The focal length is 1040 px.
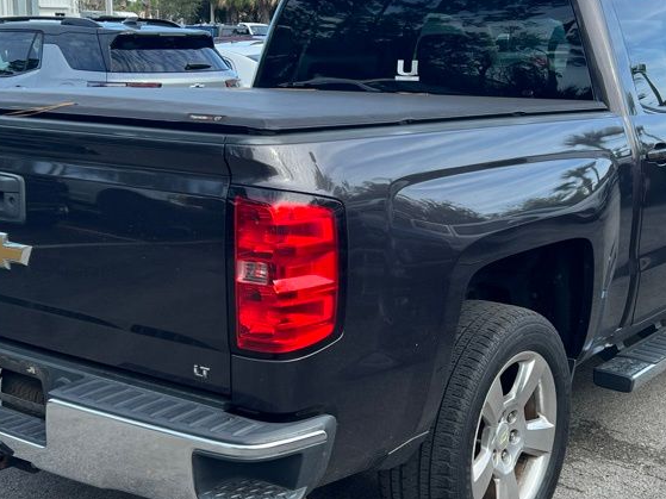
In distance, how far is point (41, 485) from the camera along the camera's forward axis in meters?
3.99

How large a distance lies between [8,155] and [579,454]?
8.37ft

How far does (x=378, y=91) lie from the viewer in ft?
14.6

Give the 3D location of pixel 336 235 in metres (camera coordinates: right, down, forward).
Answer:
(0.01, -0.04, 2.57)

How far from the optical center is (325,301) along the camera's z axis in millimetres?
2587

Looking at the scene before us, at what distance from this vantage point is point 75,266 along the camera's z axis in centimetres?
287

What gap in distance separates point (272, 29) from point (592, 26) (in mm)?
1596

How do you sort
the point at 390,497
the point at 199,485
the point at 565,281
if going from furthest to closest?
1. the point at 565,281
2. the point at 390,497
3. the point at 199,485

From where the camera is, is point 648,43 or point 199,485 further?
point 648,43

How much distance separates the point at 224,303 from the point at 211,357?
0.16 metres

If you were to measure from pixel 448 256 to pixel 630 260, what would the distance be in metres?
1.30

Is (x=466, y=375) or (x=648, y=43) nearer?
(x=466, y=375)

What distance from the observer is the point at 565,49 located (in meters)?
4.05

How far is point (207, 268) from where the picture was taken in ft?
8.53

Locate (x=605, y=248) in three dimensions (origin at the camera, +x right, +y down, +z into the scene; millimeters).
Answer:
(970, -4, 3683)

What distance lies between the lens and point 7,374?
3203 mm

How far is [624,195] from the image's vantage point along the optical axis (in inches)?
150

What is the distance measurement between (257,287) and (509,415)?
1.19 metres

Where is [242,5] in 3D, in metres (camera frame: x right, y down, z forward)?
(-5.31, -14.35, 61.37)

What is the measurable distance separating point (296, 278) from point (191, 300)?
30 cm

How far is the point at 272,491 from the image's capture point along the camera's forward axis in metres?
2.62

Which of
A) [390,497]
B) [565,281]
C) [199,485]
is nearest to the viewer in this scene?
[199,485]

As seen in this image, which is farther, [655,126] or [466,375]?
[655,126]
